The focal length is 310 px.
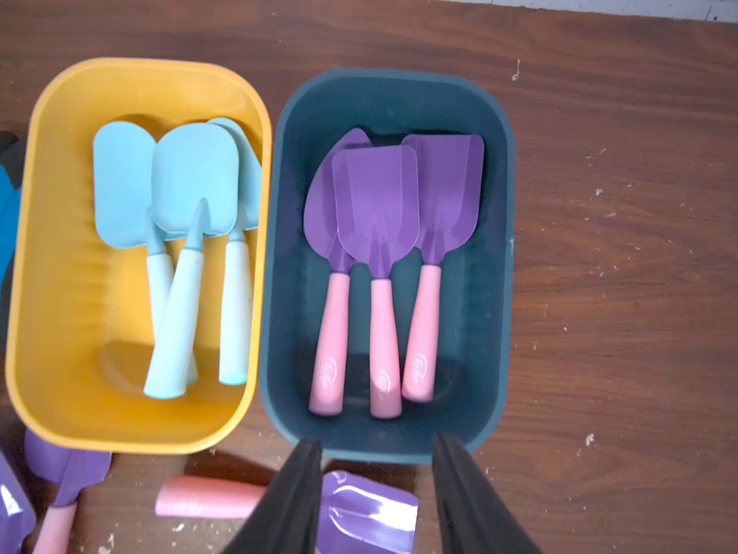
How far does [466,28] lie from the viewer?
0.984 feet

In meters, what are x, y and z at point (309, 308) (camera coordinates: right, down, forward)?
(-0.051, 0.025, 0.266)

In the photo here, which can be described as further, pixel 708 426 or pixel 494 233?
pixel 708 426

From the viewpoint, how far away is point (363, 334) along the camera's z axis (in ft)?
0.893

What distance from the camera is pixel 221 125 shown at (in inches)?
9.76

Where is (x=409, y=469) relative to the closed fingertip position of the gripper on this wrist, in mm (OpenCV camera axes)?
(36, 103, 172)

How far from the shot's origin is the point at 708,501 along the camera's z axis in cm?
27.5

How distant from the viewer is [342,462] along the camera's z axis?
0.266 metres

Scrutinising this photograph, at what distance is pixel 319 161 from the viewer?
267mm

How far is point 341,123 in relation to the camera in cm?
25.2

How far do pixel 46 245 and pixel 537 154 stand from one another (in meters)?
0.404

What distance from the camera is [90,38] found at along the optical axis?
29.7cm

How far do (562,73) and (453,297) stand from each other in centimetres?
22.6

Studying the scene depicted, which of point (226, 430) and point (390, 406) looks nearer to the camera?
point (226, 430)

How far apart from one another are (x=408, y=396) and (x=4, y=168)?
0.369m

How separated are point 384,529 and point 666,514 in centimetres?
24.7

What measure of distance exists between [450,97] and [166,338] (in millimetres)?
268

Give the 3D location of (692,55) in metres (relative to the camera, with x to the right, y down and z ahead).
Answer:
(0.312, -0.200, 0.305)

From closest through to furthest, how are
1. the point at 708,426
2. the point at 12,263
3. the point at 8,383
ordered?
the point at 8,383, the point at 12,263, the point at 708,426

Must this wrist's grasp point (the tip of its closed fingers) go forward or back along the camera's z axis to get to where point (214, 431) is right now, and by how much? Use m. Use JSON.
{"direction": "forward", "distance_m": 0.107}

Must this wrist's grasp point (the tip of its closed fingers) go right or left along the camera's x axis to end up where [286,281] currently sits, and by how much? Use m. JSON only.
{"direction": "left", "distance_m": 0.060}

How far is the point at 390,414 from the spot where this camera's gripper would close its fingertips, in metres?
0.154

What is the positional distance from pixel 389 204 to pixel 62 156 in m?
0.250

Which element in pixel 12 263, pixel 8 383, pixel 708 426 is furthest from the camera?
pixel 708 426

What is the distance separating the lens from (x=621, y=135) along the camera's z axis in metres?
0.296

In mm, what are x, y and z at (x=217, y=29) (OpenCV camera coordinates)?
(-147, -223, 299)

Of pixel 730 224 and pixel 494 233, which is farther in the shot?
pixel 730 224
